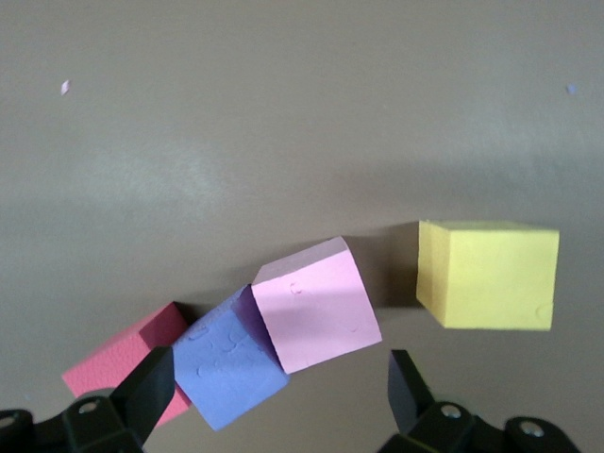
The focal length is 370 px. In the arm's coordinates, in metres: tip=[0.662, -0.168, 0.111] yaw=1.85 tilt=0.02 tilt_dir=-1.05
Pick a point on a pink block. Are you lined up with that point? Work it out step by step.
Pink block: at (315, 309)
Where the gripper would land: (289, 325)
Offset right in the picture ≈ 0.016 m
Offset up in the picture ≈ 0.010 m
Picture right, in the arm's axes = (cos(yaw), sin(yaw)) = (cos(1.85), sin(1.85)) = (-0.276, 0.961)
Picture up, in the arm's axes = (-sin(yaw), cos(yaw)) = (-0.961, -0.276)
Move = offset right * picture right + offset up * picture up = 0.016 * (-0.276, 0.961) + 0.010 * (-0.961, -0.276) = (-0.014, 0.013) m
Goal = tip + move = (0.662, -0.168) + (-0.014, 0.013) = (0.648, -0.155) m
Length of the move = sqrt((-0.014)^2 + 0.013^2) = 0.019 m
Lined up (within 0.02 m)? 0.019 < 0.02, so yes
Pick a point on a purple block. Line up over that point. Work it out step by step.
Purple block: at (227, 368)
Where the gripper would land: (289, 325)
Offset right in the picture ≈ -0.038 m
Offset up in the picture ≈ -0.029 m
Picture right, in the arm's axes = (cos(yaw), sin(yaw)) = (cos(1.85), sin(1.85)) = (-0.276, 0.961)
Picture up, in the arm's axes = (-sin(yaw), cos(yaw)) = (-0.961, -0.276)
Move = offset right * picture right + offset up * picture up = -0.038 * (-0.276, 0.961) + (-0.029) * (-0.961, -0.276) = (0.038, -0.029) m
Goal = tip + move = (0.662, -0.168) + (0.038, -0.029) = (0.700, -0.197) m
Length of the move = sqrt(0.038^2 + (-0.029)^2) = 0.048 m
Lined up before moving (within 0.02 m)? 0.048 >= 0.02, so no
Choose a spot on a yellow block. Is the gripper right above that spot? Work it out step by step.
Yellow block: at (485, 273)
Where the gripper would land: (289, 325)
Offset right in the picture ≈ 0.116 m
Offset up in the picture ≈ 0.030 m
Picture right, in the arm's axes = (cos(yaw), sin(yaw)) = (cos(1.85), sin(1.85)) = (-0.276, 0.961)
Picture up, in the arm's axes = (-sin(yaw), cos(yaw)) = (-0.961, -0.276)
Move = offset right * picture right + offset up * picture up = 0.116 * (-0.276, 0.961) + 0.030 * (-0.961, -0.276) = (-0.061, 0.103) m
Goal = tip + move = (0.662, -0.168) + (-0.061, 0.103) = (0.601, -0.065) m
Length of the move = sqrt((-0.061)^2 + 0.103^2) = 0.120 m
Lined up (within 0.02 m)? 0.120 >= 0.02, so no
